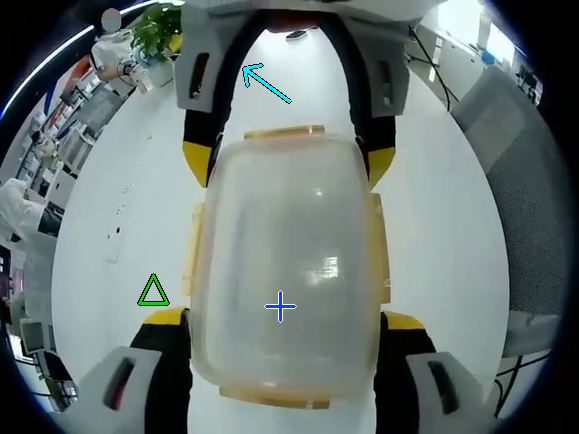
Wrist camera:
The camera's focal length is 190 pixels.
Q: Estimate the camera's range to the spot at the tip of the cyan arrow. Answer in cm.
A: Roughly 34.8 centimeters.
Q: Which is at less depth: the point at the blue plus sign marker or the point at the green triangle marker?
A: The point at the blue plus sign marker, by the look of it.
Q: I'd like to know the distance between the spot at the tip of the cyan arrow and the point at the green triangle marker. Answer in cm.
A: I'd say 49.4 centimeters.
